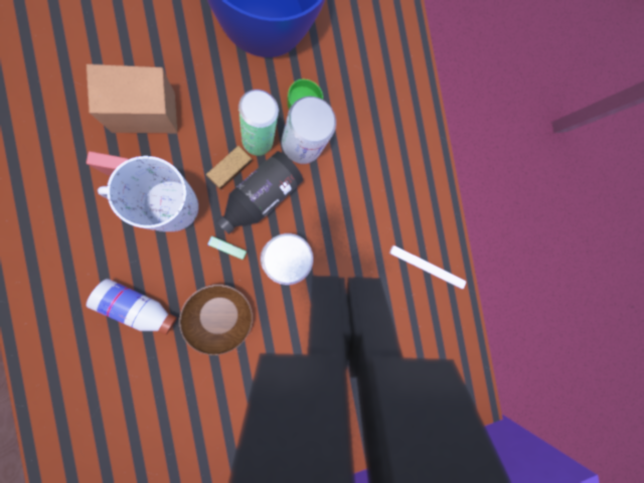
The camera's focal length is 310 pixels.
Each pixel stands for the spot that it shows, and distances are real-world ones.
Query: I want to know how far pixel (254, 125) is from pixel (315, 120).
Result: 96 millimetres.
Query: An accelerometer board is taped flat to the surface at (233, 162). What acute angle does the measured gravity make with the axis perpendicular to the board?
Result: 0 deg.
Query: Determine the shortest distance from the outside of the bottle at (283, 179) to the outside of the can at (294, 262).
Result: 36 millimetres.
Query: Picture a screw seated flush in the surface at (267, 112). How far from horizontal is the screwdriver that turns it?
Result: 90 deg.
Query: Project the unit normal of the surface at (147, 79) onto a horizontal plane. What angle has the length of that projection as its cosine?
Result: 90 deg.
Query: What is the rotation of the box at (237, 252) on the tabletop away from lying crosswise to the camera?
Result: 24 deg.
